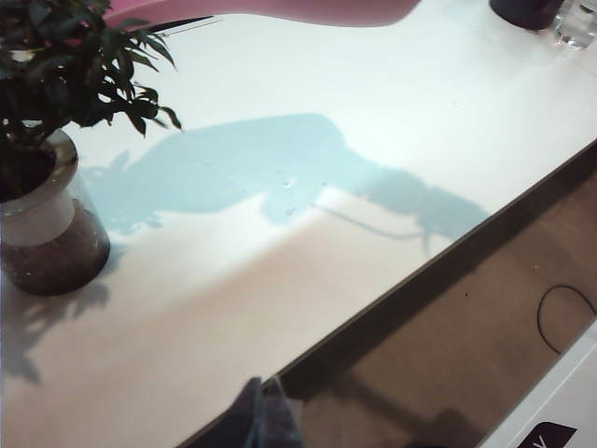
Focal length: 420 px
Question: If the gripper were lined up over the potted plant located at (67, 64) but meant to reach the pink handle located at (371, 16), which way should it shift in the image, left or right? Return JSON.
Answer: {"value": "right"}

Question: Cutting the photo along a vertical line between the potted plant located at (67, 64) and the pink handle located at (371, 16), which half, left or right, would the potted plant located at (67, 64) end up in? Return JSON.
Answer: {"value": "left"}

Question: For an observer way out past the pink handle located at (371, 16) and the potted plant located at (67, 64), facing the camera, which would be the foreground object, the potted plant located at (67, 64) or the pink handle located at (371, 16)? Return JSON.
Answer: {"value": "the pink handle"}

